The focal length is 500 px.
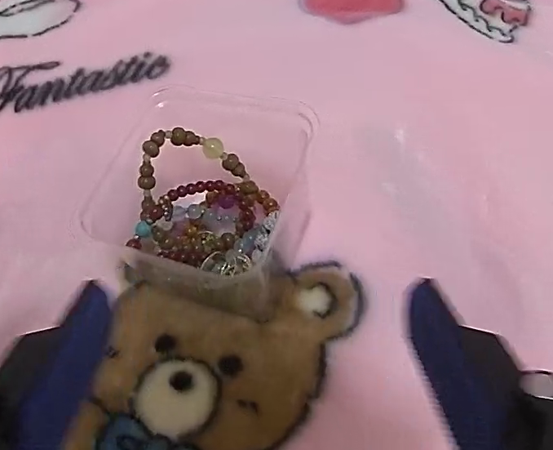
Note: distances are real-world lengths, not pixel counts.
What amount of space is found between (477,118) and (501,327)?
0.141m

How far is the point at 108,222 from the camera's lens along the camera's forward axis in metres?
0.289

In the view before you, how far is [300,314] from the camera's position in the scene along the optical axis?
0.249m

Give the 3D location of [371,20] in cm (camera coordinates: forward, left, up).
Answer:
(35.9, -7.5, 15.6)

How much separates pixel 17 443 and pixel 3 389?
1.1 cm

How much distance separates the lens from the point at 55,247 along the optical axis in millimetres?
280

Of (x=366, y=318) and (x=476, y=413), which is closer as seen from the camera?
(x=476, y=413)

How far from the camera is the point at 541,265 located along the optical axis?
0.241m

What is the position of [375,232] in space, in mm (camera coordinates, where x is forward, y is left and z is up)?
(270, -54, -4)

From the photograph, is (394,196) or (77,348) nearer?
(77,348)

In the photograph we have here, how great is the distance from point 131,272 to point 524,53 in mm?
316

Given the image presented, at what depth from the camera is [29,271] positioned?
0.271 meters

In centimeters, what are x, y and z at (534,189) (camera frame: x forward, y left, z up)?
(26.7, -15.1, 1.7)

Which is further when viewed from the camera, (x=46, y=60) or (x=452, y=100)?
(x=46, y=60)

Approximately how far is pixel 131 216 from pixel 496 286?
20.8 cm

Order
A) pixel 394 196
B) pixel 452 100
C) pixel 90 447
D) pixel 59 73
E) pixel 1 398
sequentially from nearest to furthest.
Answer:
pixel 1 398 → pixel 90 447 → pixel 394 196 → pixel 452 100 → pixel 59 73

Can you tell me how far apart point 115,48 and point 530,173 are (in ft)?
1.031

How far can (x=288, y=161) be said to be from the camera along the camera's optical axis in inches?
11.85

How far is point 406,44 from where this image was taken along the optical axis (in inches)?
13.51

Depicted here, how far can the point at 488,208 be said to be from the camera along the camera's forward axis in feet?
0.872

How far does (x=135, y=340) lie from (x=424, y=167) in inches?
7.38

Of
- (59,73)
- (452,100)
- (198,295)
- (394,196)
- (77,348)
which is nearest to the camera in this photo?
(77,348)

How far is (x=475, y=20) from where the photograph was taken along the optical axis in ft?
1.187
